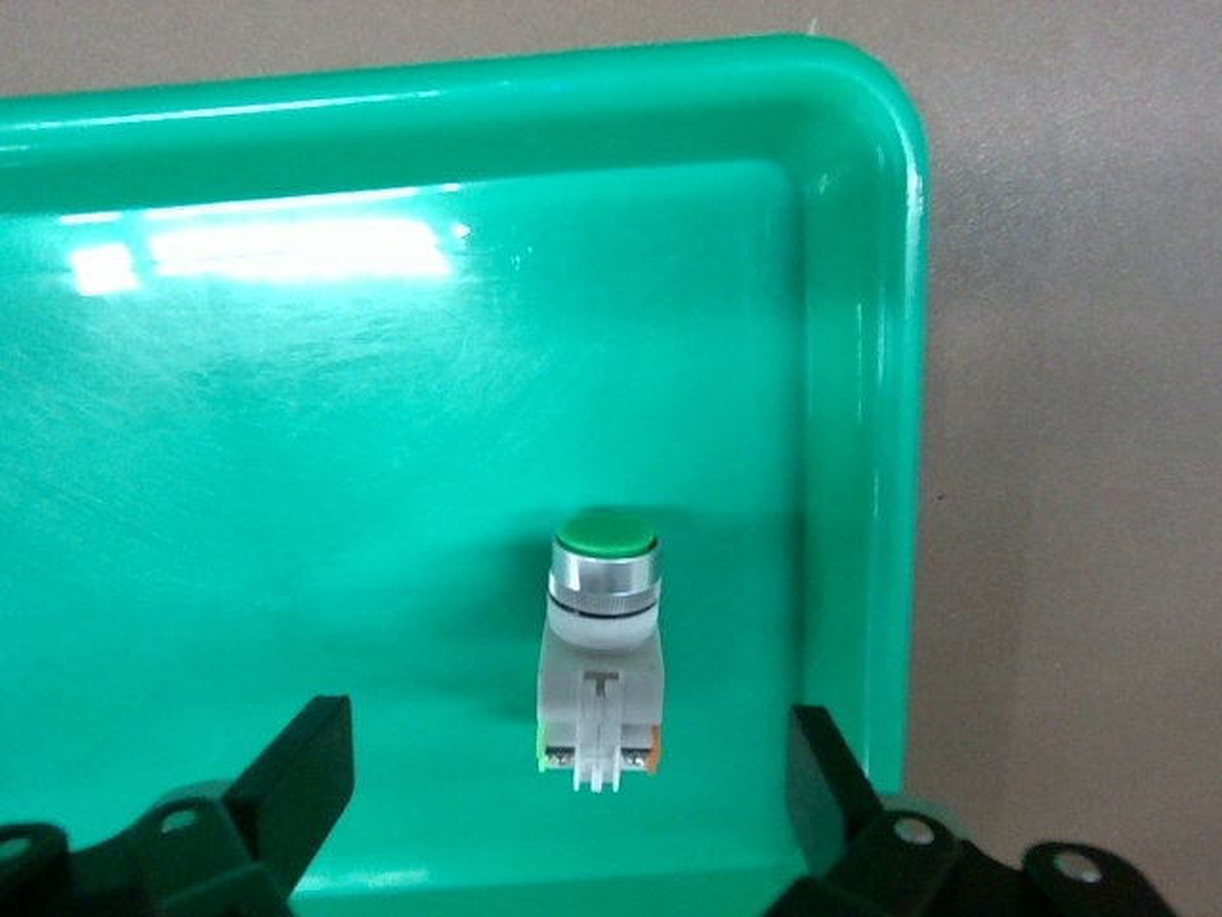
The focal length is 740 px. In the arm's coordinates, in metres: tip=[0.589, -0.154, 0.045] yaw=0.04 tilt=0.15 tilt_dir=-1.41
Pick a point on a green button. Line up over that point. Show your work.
Green button: at (600, 533)
Where the gripper would land: (572, 718)
Error right in the picture ≈ 0.008 m
Error up in the picture ≈ 0.040 m
Picture right, in the arm's axes = (cos(yaw), sin(yaw)) = (cos(0.04), sin(0.04)) = (0.999, 0.040)
Picture up, in the arm's axes = (-sin(yaw), cos(yaw)) = (-0.040, 0.999)
Move = error right × picture right + error up × picture up = 0.008 × (0.999, 0.040) + 0.040 × (-0.040, 0.999) = (0.006, 0.040) m
Target = tip + move = (0.589, -0.154) + (0.006, 0.040) = (0.595, -0.114) m
Distance to move = √(0.006² + 0.040²) = 0.040 m
Lined up before moving (within 0.02 m)? 0.040 ≥ 0.02, so no
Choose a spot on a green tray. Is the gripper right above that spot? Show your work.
Green tray: at (346, 329)
Where the gripper would land: (572, 718)
Error right in the picture ≈ -0.055 m
Error up in the picture ≈ 0.090 m
Picture right, in the arm's axes = (cos(yaw), sin(yaw)) = (cos(0.04), sin(0.04)) = (0.999, 0.040)
Picture up, in the arm's axes = (-sin(yaw), cos(yaw)) = (-0.040, 0.999)
Move = error right × picture right + error up × picture up = -0.055 × (0.999, 0.040) + 0.090 × (-0.040, 0.999) = (-0.059, 0.088) m
Target = tip + move = (0.589, -0.154) + (-0.059, 0.088) = (0.530, -0.066) m
Distance to move = √((-0.059)² + 0.088²) = 0.106 m
Lined up (within 0.02 m)? 0.106 ≥ 0.02, so no
